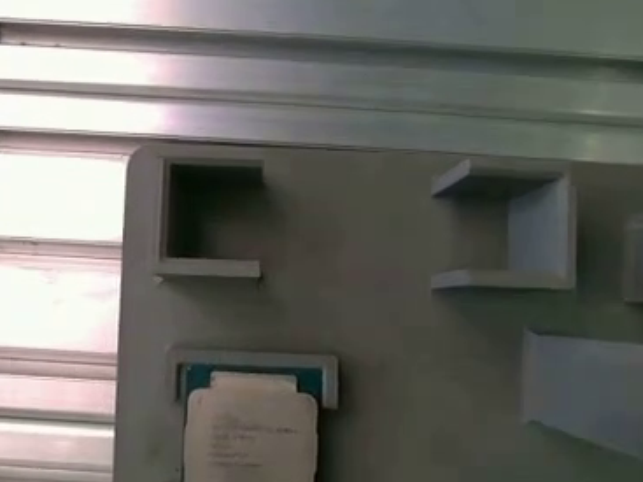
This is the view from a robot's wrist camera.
The Euclidean distance from the point at <219, 125> to the grey fixture @ <410, 377> measures 11.3 centimetres.
Seen from the camera, the point at <219, 125> lies at a depth of 25.3 centimetres.
The direct distance between the point at <18, 27> and the point at <181, 46> works out to 6.1 centimetres.
The distance between the lens and the point at <18, 27> is 24.9 centimetres.
The vector from the point at <452, 130> to the point at <42, 258> has a length of 15.7 centimetres.
Measured in 3D, the distance from the point at <232, 330> to the point at <612, 197> is 14.3 centimetres.
